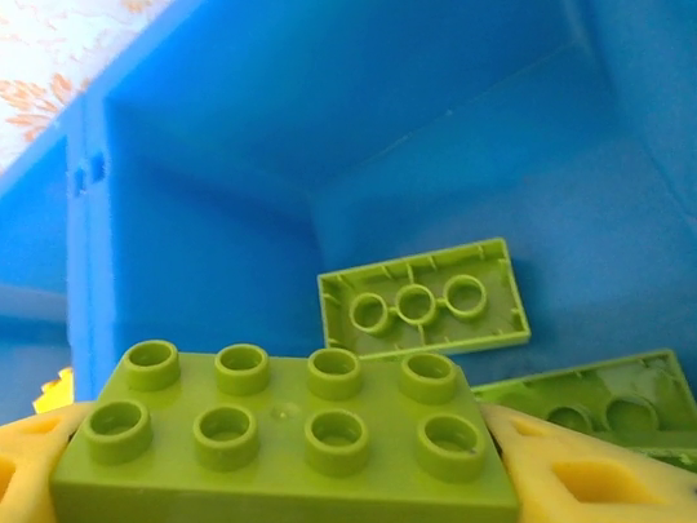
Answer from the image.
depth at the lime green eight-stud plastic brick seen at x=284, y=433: 0.074 m
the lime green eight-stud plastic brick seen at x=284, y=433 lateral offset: 0.001 m to the left
